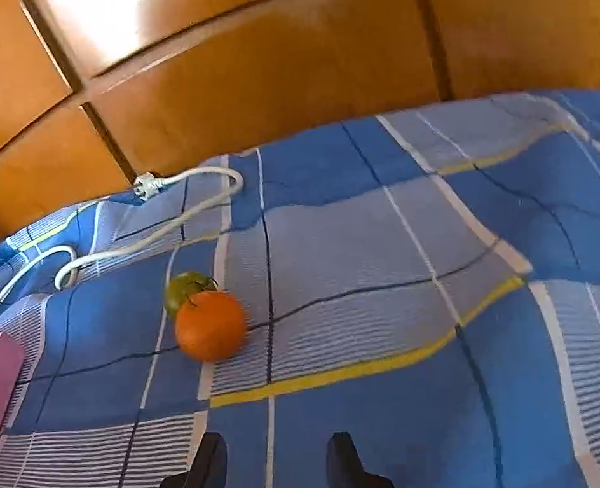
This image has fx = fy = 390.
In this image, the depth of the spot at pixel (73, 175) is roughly 44 cm.
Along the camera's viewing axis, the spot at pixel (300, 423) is 16 cm out.
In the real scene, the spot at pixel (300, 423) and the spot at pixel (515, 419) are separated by 9 cm, point to point.
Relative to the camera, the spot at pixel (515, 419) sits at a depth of 12 cm.
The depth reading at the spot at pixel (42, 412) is 21 cm.
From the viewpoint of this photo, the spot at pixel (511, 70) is 41 cm away.
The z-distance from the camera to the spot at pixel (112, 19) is 35 cm.
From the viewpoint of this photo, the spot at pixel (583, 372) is 12 cm away.
